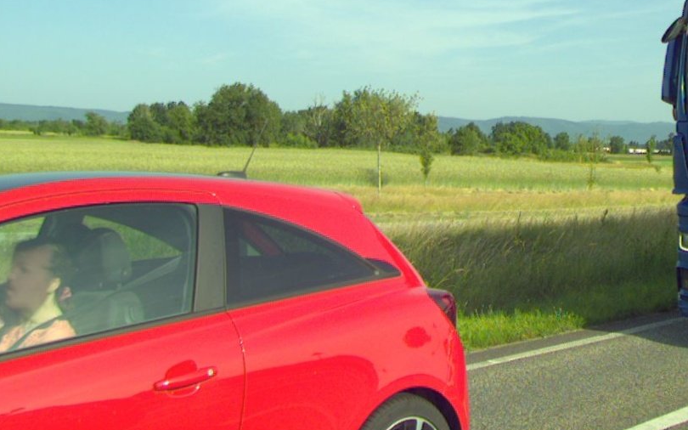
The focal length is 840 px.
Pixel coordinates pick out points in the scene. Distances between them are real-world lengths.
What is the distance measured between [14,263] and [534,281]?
9.35m

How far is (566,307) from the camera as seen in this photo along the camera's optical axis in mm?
9194

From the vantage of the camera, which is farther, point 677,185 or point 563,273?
point 563,273

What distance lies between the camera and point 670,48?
8045 mm

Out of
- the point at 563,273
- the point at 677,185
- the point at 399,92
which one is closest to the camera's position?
the point at 677,185

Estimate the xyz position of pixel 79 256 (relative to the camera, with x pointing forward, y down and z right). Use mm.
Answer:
(2897, 130, -892)

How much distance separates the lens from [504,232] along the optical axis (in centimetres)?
1818

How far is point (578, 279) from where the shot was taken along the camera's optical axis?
467 inches

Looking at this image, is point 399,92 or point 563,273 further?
point 399,92

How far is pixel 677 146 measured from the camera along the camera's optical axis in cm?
766

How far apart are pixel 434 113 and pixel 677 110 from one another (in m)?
41.7

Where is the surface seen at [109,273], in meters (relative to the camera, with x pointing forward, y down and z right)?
(4.04, 0.26, -1.10)

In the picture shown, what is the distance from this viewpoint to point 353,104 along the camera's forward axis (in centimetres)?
3240

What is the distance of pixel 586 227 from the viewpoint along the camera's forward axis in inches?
765

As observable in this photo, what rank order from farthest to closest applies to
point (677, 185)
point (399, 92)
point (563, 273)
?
point (399, 92), point (563, 273), point (677, 185)

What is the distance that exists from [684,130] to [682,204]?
658mm

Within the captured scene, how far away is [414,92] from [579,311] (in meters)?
24.5

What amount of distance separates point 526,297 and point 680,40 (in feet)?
13.1

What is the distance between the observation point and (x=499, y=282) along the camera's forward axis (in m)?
11.3

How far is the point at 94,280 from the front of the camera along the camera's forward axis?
389 centimetres

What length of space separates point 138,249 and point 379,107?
2969cm

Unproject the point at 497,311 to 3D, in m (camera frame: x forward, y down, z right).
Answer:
(9.84, 1.08, 1.80)

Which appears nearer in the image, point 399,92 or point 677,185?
point 677,185
